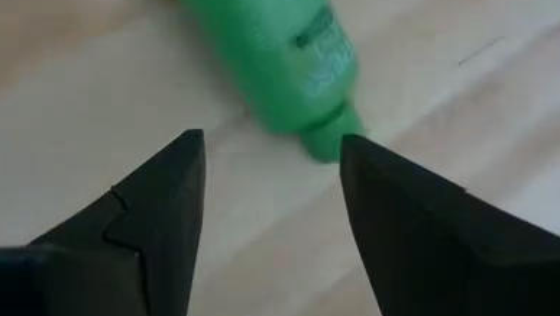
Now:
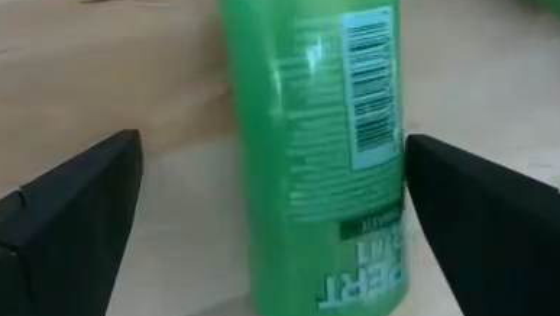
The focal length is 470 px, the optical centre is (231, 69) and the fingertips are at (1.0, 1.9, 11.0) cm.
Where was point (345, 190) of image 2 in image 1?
[288, 15]
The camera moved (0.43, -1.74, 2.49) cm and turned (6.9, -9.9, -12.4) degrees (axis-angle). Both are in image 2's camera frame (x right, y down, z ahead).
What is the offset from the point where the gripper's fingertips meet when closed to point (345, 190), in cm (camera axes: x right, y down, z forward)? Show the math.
Same point in image 1: (288, 15)
Lens distortion: small
Without the rotation = (288, 15) rotated by (-6.9, 9.9, 12.4) degrees = (377, 93)
Parallax in y = 93 - 190 = -97 px
Pixels from centre = 93 - 69 = 24 px
Depth = (focal length * move down - pixels from centre * move ahead) / parallax = (470 * (-1.74) - 24 * 2.49) / (-97) = (-817.8 - 59.76) / (-97) = -877.56 / (-97) = 9.0 cm
Right of the camera = (x - centre x) * depth / focal length = (345 - 231) * 9.0 / 470 = 2.2 cm
Down from the camera = (y - centre y) * depth / focal length = (190 - 69) * 9.0 / 470 = 2.3 cm
Offset = (right, down, depth) - fingertips = (2.2, 2.3, 9.0) - (1.0, 1.9, 11.0) = (1.2, 0.4, -2.0) cm
Between the fingers? yes
